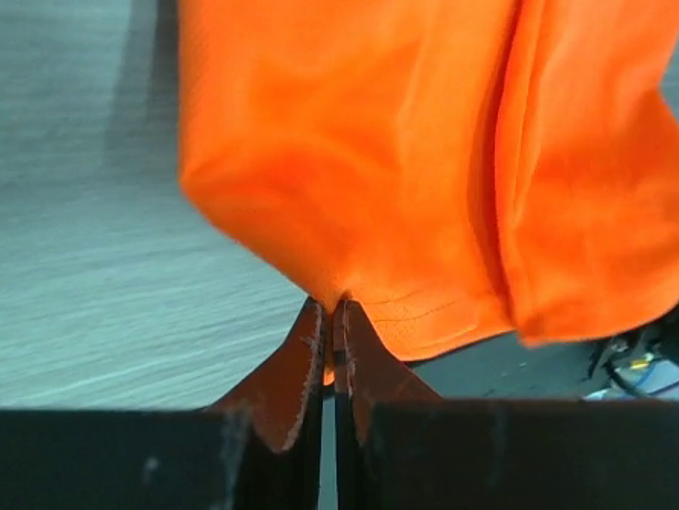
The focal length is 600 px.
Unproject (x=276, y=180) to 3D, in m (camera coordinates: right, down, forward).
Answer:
(-0.019, -0.022, 0.178)

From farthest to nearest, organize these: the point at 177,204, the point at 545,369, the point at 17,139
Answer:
1. the point at 545,369
2. the point at 177,204
3. the point at 17,139

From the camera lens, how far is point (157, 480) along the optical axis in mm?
32

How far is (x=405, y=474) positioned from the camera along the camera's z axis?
3.2cm

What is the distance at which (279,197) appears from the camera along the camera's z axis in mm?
176

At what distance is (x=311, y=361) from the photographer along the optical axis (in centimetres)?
9.8

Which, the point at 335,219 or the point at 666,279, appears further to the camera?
the point at 666,279

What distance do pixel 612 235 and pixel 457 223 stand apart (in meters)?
0.068

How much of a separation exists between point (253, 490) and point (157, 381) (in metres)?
0.186

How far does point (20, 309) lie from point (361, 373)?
12.1 cm

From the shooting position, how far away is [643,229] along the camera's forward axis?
0.820 ft

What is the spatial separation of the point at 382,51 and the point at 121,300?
0.114 m

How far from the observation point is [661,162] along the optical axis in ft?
0.850

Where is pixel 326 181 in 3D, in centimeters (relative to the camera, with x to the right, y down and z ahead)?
(-0.4, -2.3, 19.1)

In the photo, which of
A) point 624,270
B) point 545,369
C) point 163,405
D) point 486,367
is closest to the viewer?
point 163,405

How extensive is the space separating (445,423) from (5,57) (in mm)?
140

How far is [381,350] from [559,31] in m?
0.177

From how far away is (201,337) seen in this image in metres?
0.215

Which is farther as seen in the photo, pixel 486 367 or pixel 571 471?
pixel 486 367

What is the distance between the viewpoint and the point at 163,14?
0.488 feet

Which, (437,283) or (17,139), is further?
(437,283)

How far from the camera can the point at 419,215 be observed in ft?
0.754

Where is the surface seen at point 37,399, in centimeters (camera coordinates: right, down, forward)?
(-9.4, 4.5, 18.8)
